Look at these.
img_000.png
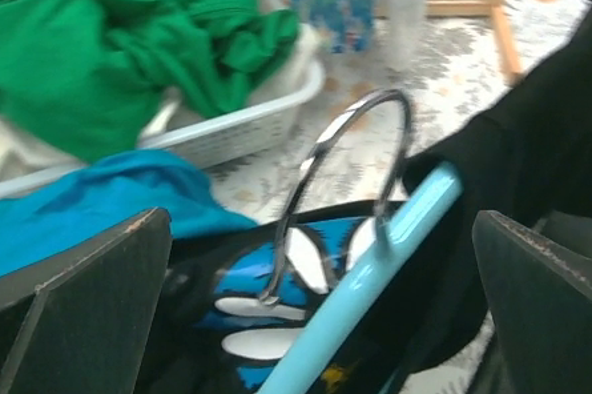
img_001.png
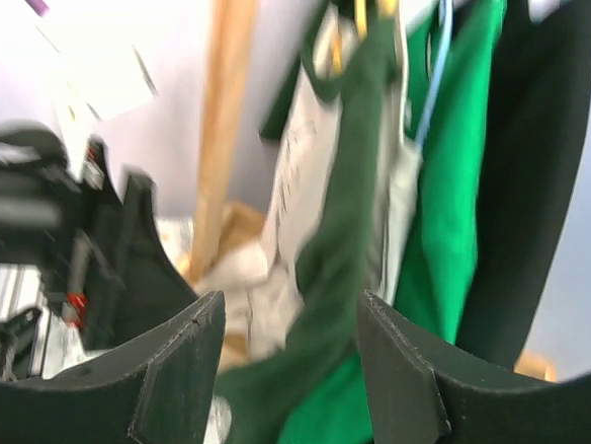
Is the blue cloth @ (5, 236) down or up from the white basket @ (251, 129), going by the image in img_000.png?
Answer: Down
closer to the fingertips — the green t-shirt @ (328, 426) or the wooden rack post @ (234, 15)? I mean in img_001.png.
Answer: The green t-shirt
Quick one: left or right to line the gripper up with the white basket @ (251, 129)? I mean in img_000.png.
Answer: Left
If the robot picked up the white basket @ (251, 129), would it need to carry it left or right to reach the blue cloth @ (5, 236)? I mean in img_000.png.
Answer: Left
